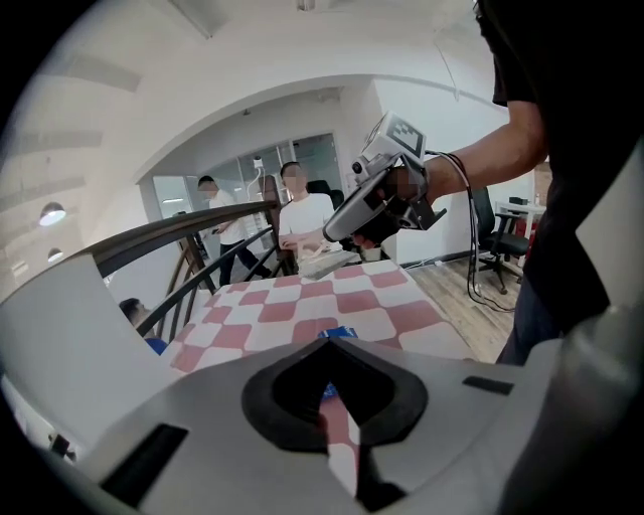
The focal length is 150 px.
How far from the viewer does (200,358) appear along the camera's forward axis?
211 millimetres

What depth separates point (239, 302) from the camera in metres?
0.376

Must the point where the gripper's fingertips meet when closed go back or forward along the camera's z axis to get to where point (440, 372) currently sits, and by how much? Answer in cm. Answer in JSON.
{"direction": "back", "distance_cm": 6.5}

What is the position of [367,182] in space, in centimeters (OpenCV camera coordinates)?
(5.4, -9.6, 17.4)

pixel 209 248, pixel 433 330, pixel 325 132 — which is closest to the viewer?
pixel 433 330

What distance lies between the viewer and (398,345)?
0.196 m

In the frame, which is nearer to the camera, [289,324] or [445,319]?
[445,319]

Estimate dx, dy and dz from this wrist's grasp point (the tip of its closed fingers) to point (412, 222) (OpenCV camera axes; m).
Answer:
(0.111, -0.103, 0.078)

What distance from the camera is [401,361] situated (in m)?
0.061

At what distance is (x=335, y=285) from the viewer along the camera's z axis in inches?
15.01

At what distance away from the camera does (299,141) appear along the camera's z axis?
277.7cm

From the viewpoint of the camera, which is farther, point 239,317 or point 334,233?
point 239,317

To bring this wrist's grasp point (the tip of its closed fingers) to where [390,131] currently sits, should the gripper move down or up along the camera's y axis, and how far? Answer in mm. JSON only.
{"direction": "up", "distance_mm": 203}

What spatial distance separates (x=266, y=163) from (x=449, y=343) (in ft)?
13.087

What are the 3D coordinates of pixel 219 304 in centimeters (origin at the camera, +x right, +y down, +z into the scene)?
(-30.3, 13.1, 38.0)

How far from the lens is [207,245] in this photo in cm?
342.8

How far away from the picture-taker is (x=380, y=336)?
219 millimetres

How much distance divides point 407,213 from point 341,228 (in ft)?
0.316

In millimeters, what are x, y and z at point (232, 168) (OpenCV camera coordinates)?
(-2200, -2182, 3001)

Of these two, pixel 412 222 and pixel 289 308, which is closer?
pixel 412 222

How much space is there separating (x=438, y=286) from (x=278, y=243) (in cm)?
162.7

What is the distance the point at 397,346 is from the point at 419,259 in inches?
70.48

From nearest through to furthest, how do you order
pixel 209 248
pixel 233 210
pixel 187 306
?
pixel 233 210
pixel 187 306
pixel 209 248

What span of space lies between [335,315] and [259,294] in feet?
0.780

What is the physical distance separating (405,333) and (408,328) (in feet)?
0.041

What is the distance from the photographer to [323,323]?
0.885ft

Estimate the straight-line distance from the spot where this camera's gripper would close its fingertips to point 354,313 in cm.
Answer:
18.4
